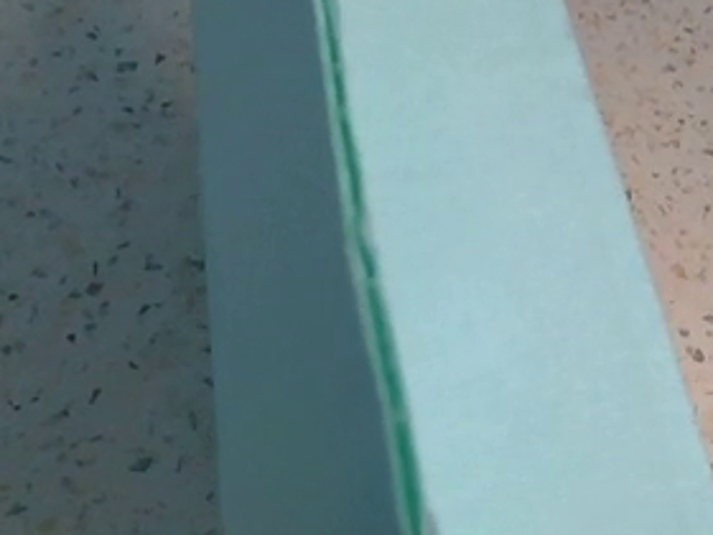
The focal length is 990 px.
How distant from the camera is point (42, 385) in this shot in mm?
207

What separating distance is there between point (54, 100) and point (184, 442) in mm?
89

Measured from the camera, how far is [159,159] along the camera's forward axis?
233mm

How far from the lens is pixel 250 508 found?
80 mm

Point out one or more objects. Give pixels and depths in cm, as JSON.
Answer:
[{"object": "paper box", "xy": [457, 472], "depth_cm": 6.9}]

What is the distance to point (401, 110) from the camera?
0.084 metres

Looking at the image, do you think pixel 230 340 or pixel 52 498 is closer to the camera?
pixel 230 340

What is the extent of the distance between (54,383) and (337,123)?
14.2 cm

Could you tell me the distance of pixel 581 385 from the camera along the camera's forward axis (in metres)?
0.076

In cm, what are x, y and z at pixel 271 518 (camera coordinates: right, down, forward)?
(-0.6, 1.9, 7.7)

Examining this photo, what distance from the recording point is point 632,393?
0.252ft

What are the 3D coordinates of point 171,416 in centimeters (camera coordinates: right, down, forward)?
(-3.6, 3.0, 20.4)

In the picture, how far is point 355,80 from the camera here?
8.4cm

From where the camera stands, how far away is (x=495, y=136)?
0.087 meters

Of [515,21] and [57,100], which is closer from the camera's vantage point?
[515,21]

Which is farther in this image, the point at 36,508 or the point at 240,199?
the point at 36,508

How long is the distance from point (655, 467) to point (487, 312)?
0.018 m

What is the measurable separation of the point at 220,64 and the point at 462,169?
3.0cm
